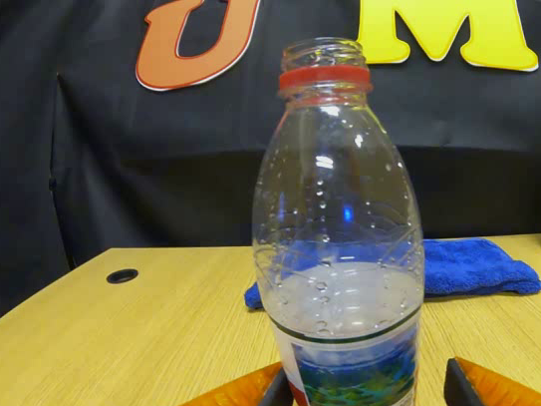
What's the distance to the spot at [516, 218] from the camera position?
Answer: 0.421 m
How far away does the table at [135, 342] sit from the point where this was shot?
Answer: 0.262 m
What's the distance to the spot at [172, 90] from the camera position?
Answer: 0.558 m
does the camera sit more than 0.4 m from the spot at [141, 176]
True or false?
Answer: True
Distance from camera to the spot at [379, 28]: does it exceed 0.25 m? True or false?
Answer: True
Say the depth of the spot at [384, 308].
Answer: 0.087 m
